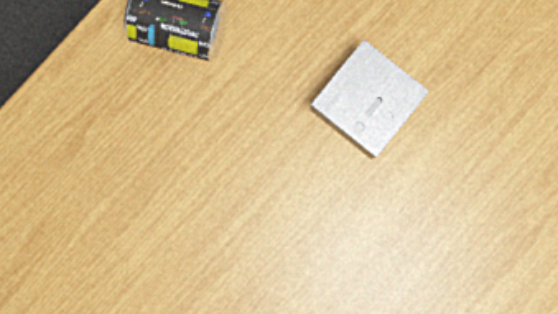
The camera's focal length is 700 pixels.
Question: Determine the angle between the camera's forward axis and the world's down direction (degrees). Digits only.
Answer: 4

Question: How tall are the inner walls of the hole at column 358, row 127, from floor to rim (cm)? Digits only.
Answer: 1

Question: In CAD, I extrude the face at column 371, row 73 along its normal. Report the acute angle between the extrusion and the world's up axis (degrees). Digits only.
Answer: 0

